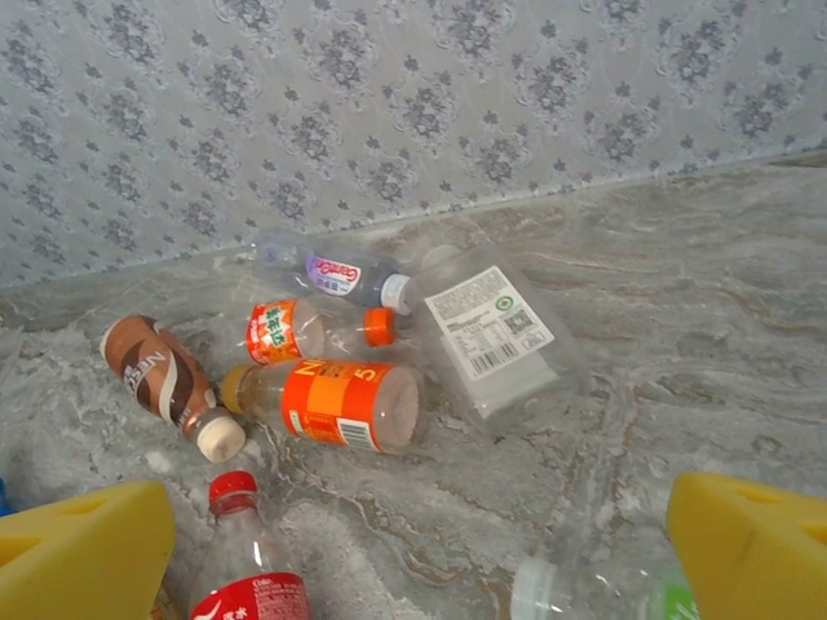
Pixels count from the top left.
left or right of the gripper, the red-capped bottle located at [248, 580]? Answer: Looks like left.
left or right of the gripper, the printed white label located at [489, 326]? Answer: Looks like right.
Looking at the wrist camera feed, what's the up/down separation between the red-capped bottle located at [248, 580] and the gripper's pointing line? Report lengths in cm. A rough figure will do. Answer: Around 17 centimeters down, I think.
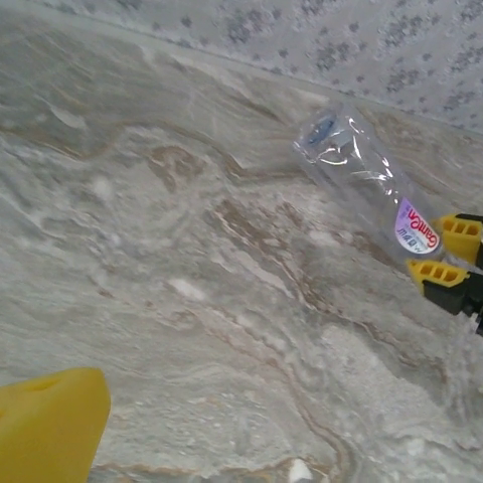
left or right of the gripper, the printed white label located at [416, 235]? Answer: Looks like right.
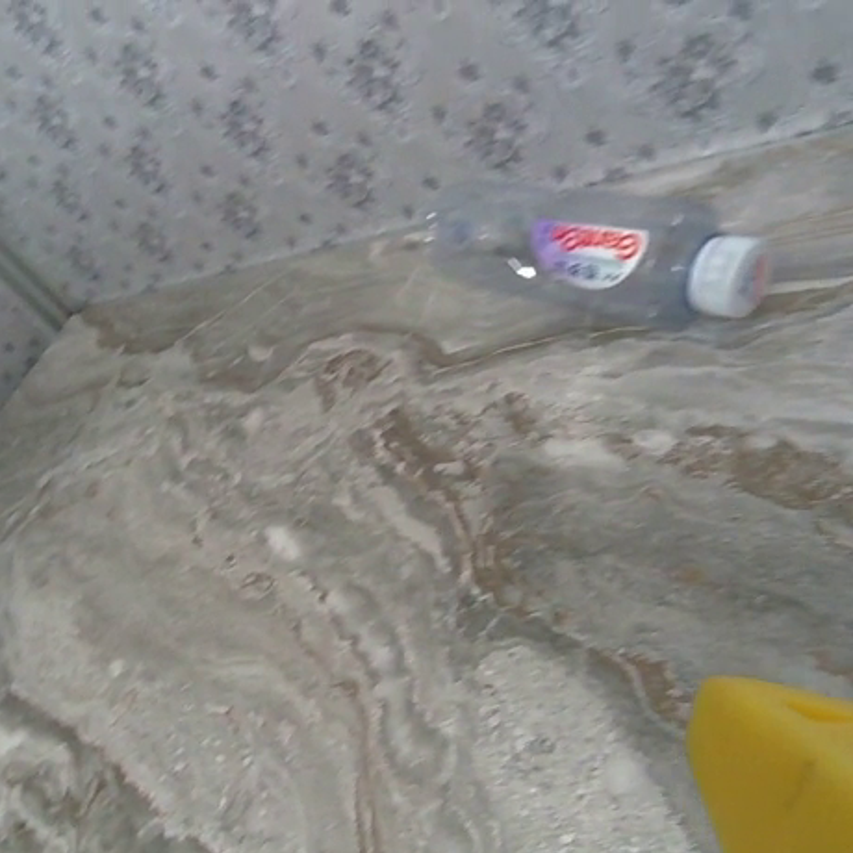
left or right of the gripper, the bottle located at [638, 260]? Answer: Looks like right.
